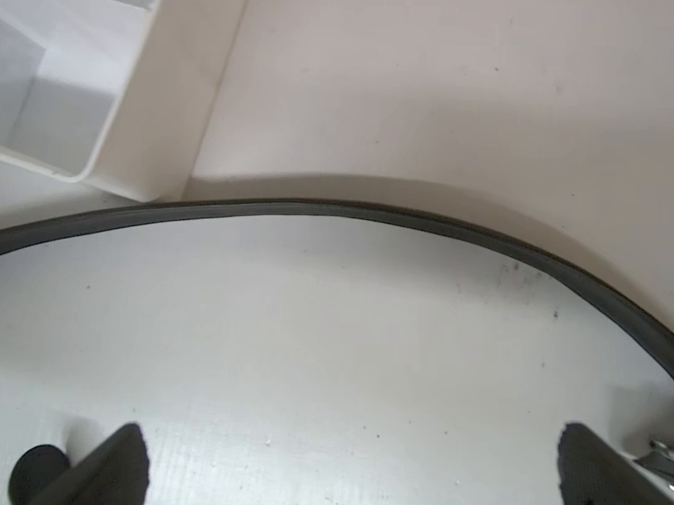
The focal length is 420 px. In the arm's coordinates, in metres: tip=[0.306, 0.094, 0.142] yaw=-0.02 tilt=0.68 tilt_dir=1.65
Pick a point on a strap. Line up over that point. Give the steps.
Strap: at (292, 209)
Going straight down, the gripper lands at: (363, 371)
Error right in the picture: about -0.041 m
Error up in the picture: about 0.084 m
Picture right, in the arm's axes = (cos(yaw), sin(yaw)) = (cos(-0.02), sin(-0.02)) = (1.000, -0.020)
Picture up, in the arm's axes = (-sin(yaw), cos(yaw)) = (0.020, 1.000)
Move = error right * picture right + error up * picture up = -0.041 * (1.000, -0.020) + 0.084 * (0.020, 1.000) = (-0.039, 0.085) m
Goal = tip + move = (0.306, 0.094) + (-0.039, 0.085) = (0.267, 0.179) m
Distance to move = sqrt((-0.039)^2 + 0.085^2) = 0.094 m
Lined up to begin with (within 0.02 m)? 0.094 >= 0.02, so no
